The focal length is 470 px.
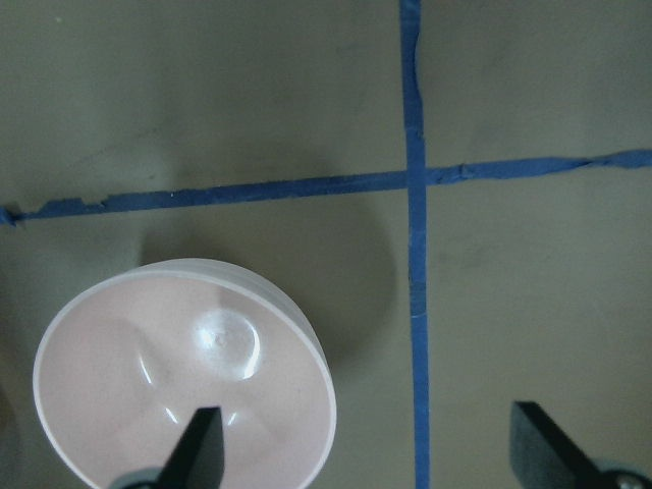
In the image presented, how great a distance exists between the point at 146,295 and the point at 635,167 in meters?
0.273

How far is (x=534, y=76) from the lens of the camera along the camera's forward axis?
0.234 meters

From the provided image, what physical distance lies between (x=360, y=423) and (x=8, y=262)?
0.783 feet

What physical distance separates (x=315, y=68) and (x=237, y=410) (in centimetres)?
20.6

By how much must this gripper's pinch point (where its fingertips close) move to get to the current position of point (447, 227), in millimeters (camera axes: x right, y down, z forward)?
(54, -68, 103)

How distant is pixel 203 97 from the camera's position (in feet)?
0.799

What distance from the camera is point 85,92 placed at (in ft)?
0.803

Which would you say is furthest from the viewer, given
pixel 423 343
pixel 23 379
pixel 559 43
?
pixel 23 379

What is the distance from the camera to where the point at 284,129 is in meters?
0.247

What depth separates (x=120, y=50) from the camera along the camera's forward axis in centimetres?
23.7

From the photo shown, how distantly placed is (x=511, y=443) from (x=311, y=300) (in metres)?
0.154

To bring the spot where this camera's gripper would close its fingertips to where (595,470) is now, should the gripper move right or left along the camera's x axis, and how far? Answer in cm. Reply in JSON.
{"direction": "right", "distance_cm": 5.2}

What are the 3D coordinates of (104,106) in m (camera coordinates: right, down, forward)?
(-0.120, -0.071, 0.247)

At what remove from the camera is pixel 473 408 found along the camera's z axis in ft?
0.990

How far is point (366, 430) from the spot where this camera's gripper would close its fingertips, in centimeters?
16.5

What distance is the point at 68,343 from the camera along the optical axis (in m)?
0.232

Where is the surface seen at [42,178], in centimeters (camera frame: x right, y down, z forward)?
(-16.2, -3.5, 26.1)

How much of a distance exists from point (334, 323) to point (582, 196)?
15.6 cm

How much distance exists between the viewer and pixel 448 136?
0.246 m

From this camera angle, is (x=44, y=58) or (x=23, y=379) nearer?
(x=44, y=58)

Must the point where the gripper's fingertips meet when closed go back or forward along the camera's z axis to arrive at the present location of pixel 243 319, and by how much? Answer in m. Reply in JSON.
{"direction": "forward", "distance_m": 0.118}

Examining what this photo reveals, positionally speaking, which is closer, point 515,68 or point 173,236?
point 515,68

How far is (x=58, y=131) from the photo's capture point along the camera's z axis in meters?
0.252

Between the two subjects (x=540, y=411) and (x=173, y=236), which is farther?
(x=173, y=236)

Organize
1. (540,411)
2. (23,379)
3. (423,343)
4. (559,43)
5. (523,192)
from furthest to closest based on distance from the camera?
(23,379) > (423,343) > (523,192) > (559,43) > (540,411)

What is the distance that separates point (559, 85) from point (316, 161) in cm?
12.9

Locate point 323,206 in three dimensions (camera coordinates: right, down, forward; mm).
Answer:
(-5, -19, 261)
